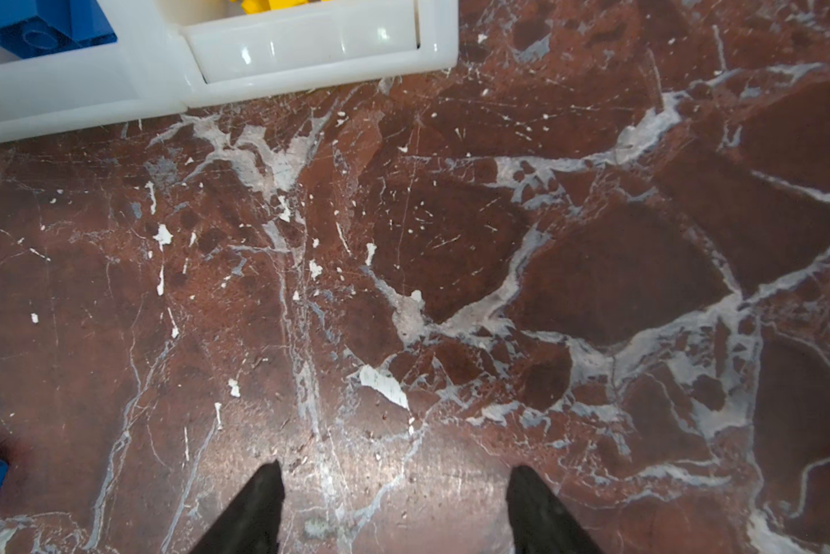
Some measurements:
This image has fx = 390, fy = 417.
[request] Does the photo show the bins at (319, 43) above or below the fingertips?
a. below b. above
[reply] b
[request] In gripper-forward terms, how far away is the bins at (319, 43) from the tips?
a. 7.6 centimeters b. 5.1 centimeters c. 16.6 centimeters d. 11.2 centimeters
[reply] d
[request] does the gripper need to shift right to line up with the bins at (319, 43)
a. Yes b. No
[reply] b
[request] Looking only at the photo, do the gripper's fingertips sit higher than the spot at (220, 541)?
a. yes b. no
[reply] a
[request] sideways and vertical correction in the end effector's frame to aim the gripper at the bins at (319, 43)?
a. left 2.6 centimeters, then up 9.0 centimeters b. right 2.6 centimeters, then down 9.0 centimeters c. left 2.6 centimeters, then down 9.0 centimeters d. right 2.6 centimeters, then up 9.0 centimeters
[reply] a
